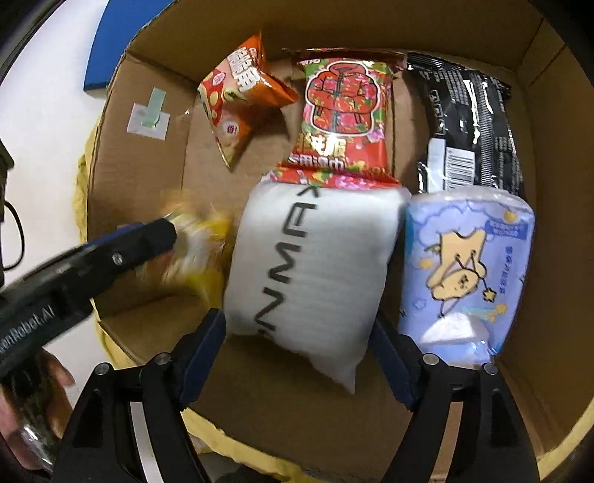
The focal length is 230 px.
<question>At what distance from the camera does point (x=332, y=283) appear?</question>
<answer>~10.6 cm</answer>
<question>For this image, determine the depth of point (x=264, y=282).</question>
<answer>~11.7 cm</answer>
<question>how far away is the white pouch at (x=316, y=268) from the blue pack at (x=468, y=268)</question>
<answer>~7.8 cm</answer>
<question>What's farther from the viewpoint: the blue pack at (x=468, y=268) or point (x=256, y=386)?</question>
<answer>point (x=256, y=386)</answer>
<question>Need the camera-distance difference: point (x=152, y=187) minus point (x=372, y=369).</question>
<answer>~5.4 cm</answer>
